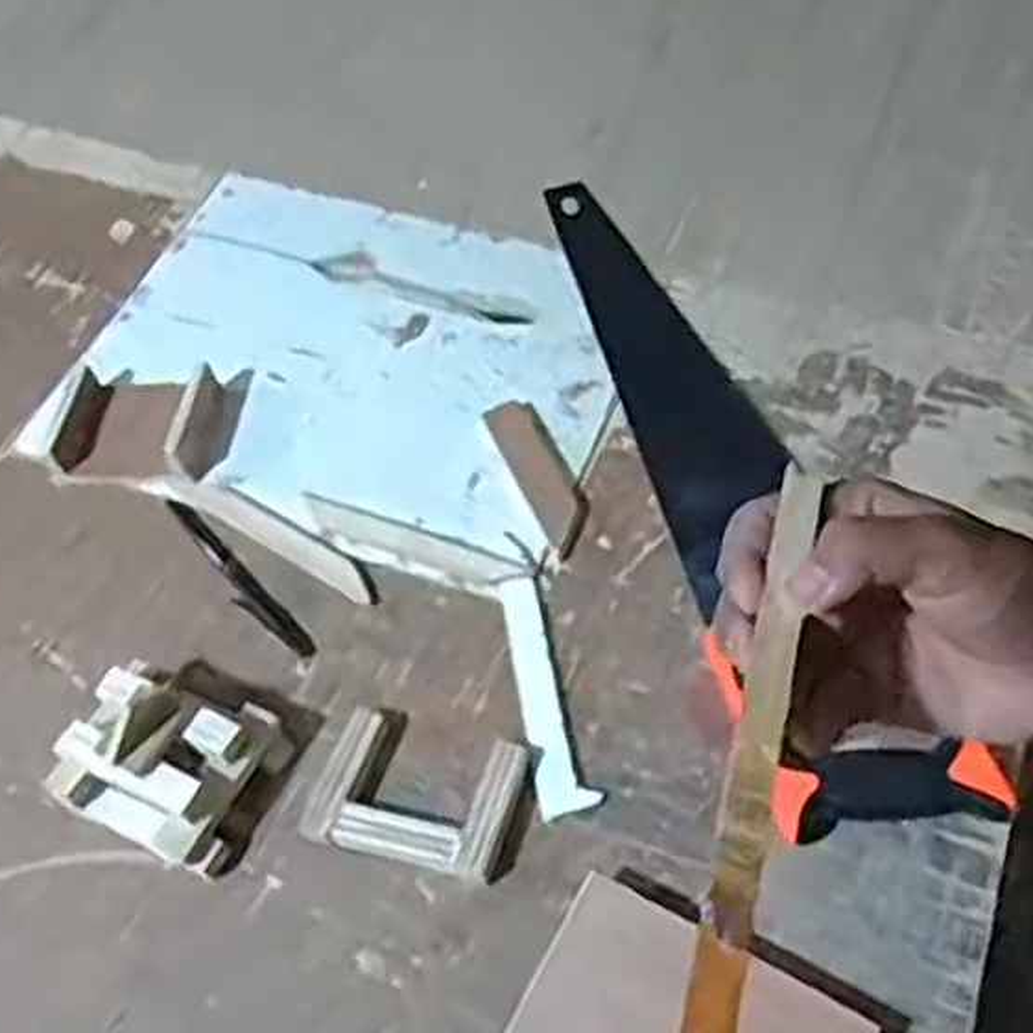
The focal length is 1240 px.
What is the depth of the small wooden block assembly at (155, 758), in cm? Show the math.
Edges: (53, 745), (242, 852)
Actual size ~ 11.4 cm
Size in the image = sqrt((242 - 53)**2 + (852 - 745)**2) = 217 px
Depth = focal length * actual size / size in the image = 1240 * 11.4 / 217 = 65.1 cm
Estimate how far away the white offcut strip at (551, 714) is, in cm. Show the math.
Edges: (502, 583), (574, 814)
Actual size ~ 13.5 cm
Size in the image = sqrt((574 - 502)**2 + (814 - 583)**2) = 242 px
Depth = focal length * actual size / size in the image = 1240 * 13.5 / 242 = 69.2 cm
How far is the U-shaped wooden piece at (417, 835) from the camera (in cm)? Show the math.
Edges: (320, 769), (513, 819)
Actual size ~ 10.5 cm
Size in the image = sqrt((513 - 320)**2 + (819 - 769)**2) = 199 px
Depth = focal length * actual size / size in the image = 1240 * 10.5 / 199 = 65.4 cm
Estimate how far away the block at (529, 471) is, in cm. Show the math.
Edges: (494, 407), (571, 554)
Actual size ~ 10.4 cm
Size in the image = sqrt((571 - 494)**2 + (554 - 407)**2) = 166 px
Depth = focal length * actual size / size in the image = 1240 * 10.4 / 166 = 77.7 cm
